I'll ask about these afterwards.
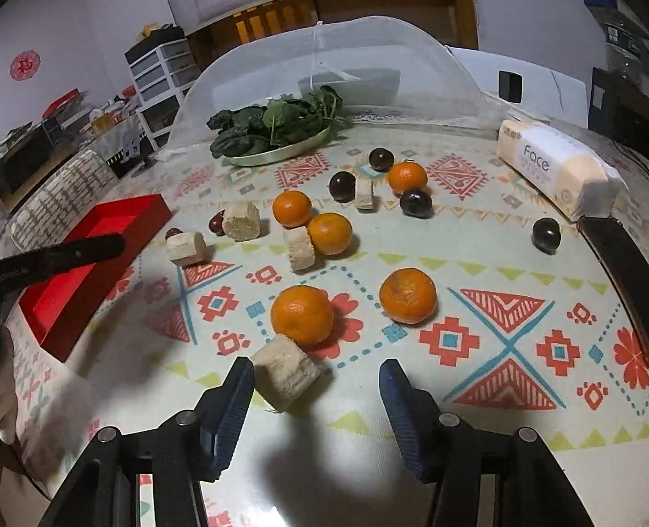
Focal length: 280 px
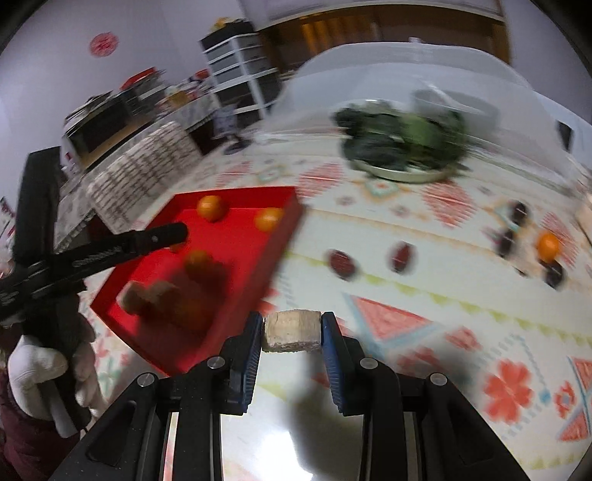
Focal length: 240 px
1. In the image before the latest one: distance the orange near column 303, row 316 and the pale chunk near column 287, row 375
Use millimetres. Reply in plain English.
Estimated: 35 millimeters.
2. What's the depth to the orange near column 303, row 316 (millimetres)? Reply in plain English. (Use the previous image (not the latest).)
It's roughly 149 millimeters from the lens.
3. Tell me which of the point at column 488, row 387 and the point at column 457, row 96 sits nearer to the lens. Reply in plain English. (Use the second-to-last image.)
The point at column 488, row 387 is closest.
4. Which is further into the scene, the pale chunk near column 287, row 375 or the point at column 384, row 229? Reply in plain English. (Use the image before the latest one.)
That's the point at column 384, row 229.
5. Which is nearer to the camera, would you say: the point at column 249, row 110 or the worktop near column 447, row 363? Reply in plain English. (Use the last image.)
The worktop near column 447, row 363, I think.
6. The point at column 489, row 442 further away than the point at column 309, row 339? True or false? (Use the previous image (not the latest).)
false
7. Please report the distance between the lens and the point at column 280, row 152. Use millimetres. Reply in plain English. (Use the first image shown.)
Somewhere near 358 millimeters.
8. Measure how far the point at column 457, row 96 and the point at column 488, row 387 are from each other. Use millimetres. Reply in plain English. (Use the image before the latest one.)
Roughly 396 millimeters in a straight line.
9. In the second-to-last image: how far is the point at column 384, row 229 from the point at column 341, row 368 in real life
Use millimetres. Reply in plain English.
Close to 125 millimeters.
